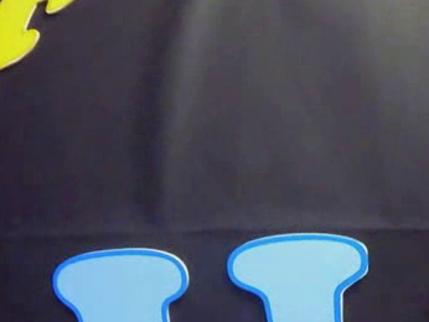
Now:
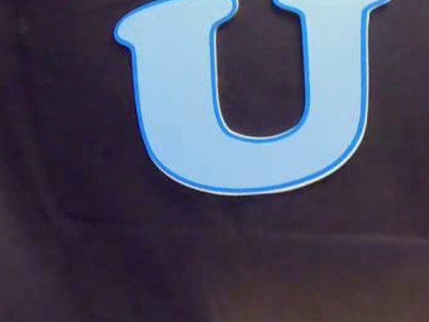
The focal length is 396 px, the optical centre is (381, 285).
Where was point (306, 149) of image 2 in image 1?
out of view
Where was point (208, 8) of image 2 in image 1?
[154, 277]
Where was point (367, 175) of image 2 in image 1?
out of view
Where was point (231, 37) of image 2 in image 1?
[186, 317]
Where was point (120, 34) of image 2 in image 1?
[61, 289]
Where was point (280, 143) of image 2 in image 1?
out of view
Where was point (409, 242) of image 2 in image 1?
out of view
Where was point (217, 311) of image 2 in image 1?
out of view
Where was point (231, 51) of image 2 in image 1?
out of view
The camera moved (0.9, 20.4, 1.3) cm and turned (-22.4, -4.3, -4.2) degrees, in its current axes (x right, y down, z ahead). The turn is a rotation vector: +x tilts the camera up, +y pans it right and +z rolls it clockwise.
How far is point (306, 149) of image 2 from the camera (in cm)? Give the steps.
In image 1: out of view, so can't triangulate
Depth ≈ 43.3 cm
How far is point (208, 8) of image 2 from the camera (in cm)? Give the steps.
In image 1: (154, 277)
Lens distortion: too large to triangulate
Depth ≈ 31.7 cm
